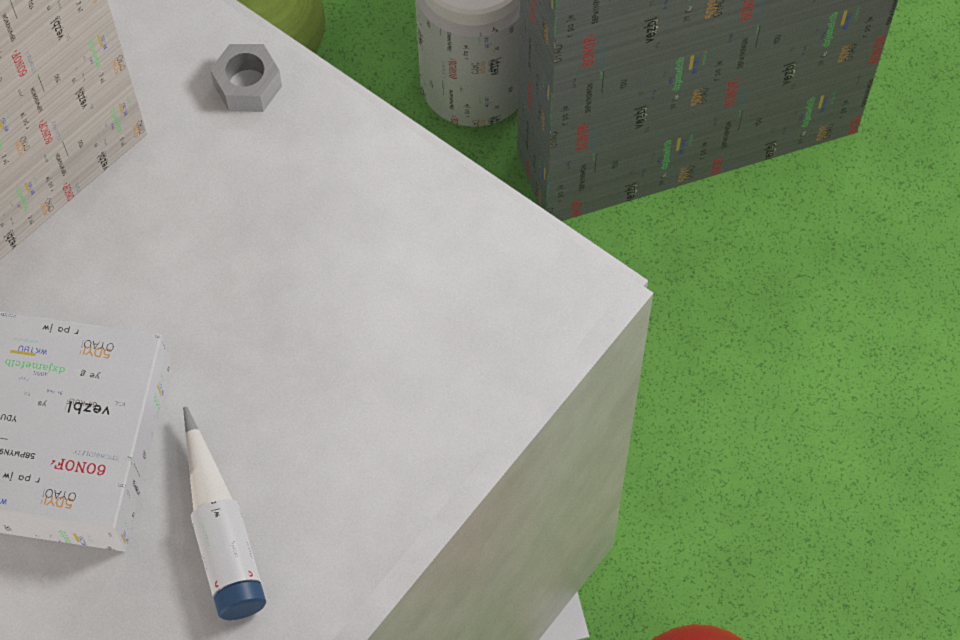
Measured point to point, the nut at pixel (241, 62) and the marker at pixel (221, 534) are 219 mm apart.
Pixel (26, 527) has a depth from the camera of 816 mm.
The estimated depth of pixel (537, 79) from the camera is 1137 mm.
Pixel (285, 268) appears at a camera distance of 877 mm.
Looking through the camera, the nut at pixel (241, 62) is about 911 mm away.
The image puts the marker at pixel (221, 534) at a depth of 808 mm.
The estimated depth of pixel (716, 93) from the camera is 1167 mm.
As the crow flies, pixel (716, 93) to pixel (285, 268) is 373 mm.
